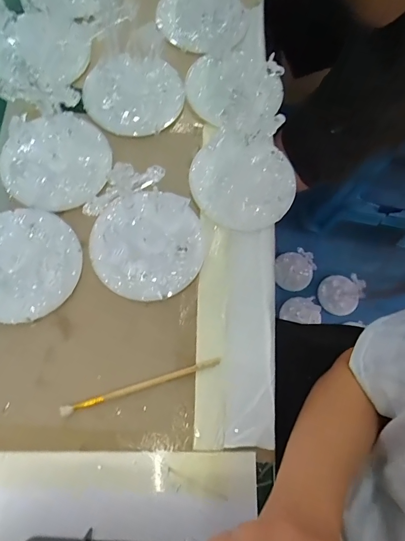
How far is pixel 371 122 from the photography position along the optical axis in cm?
101.1

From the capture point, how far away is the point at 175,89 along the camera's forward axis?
49.2 cm

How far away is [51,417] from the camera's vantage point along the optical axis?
370 mm

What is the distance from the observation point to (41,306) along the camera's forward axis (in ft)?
1.290

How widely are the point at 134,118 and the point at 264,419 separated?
386mm

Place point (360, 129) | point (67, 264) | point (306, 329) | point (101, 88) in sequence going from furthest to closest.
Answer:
point (360, 129) > point (306, 329) > point (101, 88) > point (67, 264)

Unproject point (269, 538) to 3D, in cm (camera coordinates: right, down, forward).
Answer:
(3.6, 14.6, 20.0)

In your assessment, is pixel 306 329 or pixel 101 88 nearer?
pixel 101 88

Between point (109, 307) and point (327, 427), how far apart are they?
25.4 cm

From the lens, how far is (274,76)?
47.2 cm

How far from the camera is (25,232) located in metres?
0.408

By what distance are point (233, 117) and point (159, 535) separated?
1.505 ft

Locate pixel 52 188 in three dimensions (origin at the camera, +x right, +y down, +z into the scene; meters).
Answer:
(-0.178, -0.097, 0.437)

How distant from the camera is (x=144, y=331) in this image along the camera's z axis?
1.285ft

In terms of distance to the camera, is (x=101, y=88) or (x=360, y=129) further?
(x=360, y=129)

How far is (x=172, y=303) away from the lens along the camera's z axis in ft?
1.352

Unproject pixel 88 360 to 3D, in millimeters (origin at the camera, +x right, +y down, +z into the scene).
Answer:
(-119, 94, 383)

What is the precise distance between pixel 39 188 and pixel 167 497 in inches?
14.20

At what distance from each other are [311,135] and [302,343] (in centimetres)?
80.4

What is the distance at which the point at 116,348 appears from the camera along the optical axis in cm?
38.4

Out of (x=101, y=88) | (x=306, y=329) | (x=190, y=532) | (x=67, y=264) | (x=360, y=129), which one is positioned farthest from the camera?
(x=360, y=129)

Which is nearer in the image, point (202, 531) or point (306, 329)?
point (202, 531)

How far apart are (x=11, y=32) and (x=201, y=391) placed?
0.497 m
